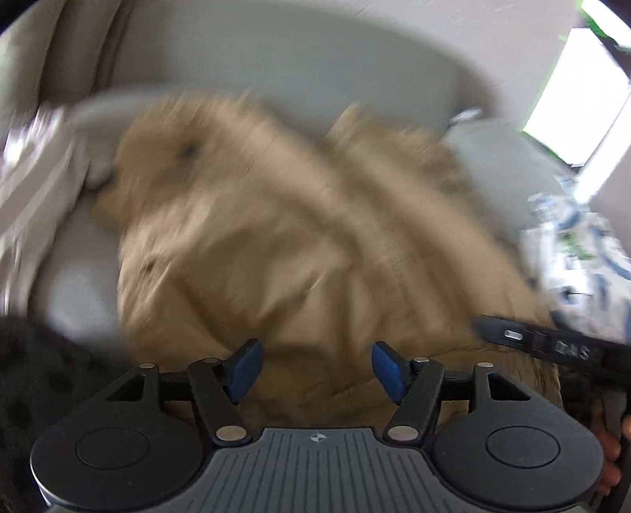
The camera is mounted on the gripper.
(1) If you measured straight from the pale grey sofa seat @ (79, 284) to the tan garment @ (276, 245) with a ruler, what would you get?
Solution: 5.0 in
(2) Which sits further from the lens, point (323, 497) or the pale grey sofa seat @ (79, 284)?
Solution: The pale grey sofa seat @ (79, 284)
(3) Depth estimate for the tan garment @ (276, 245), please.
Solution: 6.5 in
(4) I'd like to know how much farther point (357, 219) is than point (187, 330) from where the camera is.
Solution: 3.6 in
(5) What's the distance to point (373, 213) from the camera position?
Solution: 9.0 in
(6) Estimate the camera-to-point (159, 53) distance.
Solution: 17.0 in
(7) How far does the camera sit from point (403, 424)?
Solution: 2.5 in
